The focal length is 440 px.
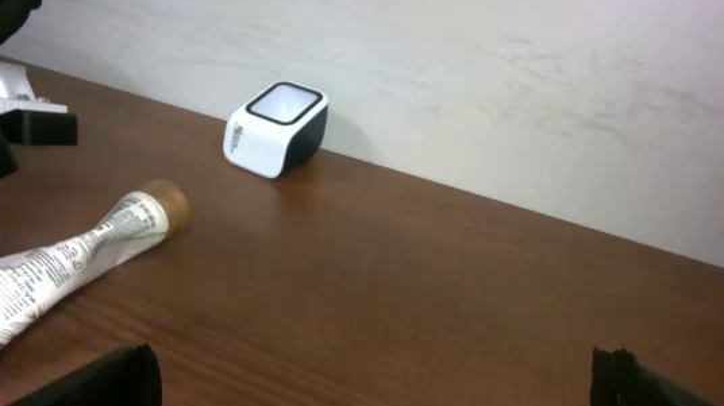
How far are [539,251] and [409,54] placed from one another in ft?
0.95

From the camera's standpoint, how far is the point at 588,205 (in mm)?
577

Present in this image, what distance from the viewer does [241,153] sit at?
0.54 metres

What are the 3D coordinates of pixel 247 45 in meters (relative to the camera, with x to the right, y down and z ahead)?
(-0.160, -0.222, 0.621)

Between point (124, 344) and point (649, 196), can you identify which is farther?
point (649, 196)

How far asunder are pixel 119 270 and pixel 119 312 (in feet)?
0.16

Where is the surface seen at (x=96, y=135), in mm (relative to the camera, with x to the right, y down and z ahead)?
(-333, -85, 551)

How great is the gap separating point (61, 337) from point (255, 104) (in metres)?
0.35

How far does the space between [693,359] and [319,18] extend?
556 mm

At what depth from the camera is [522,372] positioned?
33.2 cm

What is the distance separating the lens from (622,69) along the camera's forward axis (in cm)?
49.8

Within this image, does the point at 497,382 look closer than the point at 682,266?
Yes

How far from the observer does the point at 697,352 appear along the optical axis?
395 mm

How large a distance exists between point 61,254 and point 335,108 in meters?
0.40

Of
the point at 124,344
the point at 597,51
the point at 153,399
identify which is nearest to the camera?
the point at 153,399

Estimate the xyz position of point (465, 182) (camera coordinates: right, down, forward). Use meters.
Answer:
(0.145, -0.028, 0.613)

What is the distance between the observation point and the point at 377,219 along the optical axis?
499 millimetres

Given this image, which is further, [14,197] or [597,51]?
[597,51]

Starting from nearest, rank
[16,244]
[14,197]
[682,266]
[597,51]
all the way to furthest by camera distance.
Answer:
[16,244]
[14,197]
[597,51]
[682,266]

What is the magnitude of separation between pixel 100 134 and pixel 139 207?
0.857 feet

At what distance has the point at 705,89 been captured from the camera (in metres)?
0.48

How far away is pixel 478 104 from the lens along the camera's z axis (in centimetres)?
56.3

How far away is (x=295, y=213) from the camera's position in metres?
0.48
